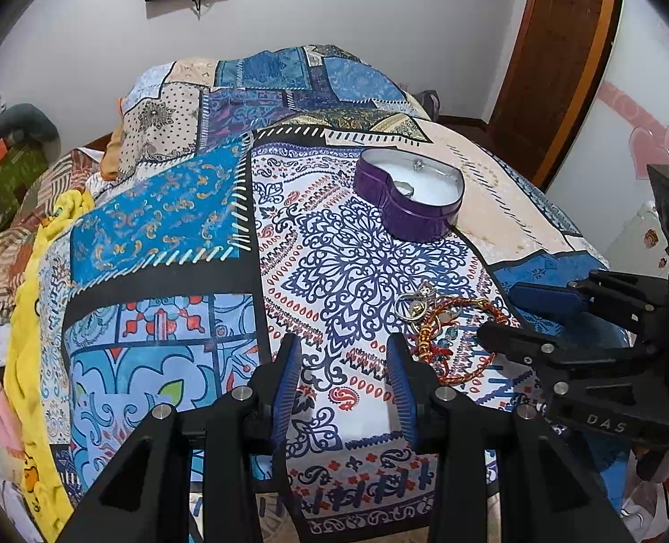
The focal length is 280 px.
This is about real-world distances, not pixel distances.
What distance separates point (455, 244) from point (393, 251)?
0.052 m

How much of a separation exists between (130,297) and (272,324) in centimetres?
10.0

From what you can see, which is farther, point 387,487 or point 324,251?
point 324,251

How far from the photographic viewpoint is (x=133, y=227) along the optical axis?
20.3 cm

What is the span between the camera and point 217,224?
0.206m

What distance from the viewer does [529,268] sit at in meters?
0.184

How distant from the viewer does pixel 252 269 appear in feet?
0.592

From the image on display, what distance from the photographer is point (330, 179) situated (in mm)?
241

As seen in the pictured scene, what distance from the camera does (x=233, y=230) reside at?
8.14 inches

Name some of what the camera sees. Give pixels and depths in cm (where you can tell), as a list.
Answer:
- purple heart-shaped tin (410, 198)
- patchwork bedspread (164, 216): 21.2 cm

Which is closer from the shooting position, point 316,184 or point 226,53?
point 316,184

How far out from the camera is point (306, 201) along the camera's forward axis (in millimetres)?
217

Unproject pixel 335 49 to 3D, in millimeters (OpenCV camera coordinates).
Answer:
(-3, -659, 627)

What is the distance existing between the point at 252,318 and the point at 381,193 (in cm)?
13.7

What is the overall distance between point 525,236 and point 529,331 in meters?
0.158

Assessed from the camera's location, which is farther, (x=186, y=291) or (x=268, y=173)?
(x=268, y=173)

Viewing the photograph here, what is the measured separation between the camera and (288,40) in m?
1.024

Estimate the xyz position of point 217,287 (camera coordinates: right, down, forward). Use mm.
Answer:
(-74, 10, 163)
